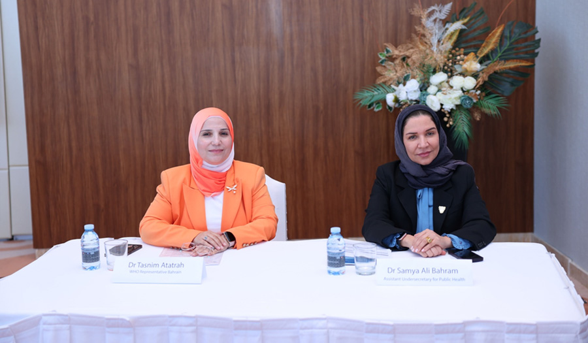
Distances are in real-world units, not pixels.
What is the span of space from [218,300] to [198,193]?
3.30 ft

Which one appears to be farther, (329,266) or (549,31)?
(549,31)

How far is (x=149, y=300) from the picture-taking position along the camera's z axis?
1.51m

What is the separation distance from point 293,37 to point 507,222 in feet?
7.95

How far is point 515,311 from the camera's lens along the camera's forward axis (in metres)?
1.38

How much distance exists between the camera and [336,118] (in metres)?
4.27

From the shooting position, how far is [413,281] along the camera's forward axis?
5.18 ft

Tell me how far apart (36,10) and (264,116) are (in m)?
2.01

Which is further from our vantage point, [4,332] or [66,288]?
[66,288]

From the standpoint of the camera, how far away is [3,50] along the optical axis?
16.1 feet

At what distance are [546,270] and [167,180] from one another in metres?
1.66

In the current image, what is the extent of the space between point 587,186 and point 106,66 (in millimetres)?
3717

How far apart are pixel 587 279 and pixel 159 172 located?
3.31 meters

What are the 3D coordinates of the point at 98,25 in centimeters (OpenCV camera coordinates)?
(-159, -119, 411)

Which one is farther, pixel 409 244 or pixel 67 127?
pixel 67 127

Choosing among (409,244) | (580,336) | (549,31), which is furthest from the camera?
(549,31)

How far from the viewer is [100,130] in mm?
4227

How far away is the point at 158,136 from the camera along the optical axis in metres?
4.25

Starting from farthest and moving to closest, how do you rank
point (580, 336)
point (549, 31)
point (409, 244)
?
point (549, 31), point (409, 244), point (580, 336)

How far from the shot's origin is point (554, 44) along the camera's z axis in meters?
3.86

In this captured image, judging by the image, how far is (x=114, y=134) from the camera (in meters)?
4.24

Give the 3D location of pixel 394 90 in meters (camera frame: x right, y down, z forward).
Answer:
(0.71, -0.58, 3.60)

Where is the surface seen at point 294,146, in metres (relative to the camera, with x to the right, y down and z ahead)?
(0.01, -0.21, 4.30)
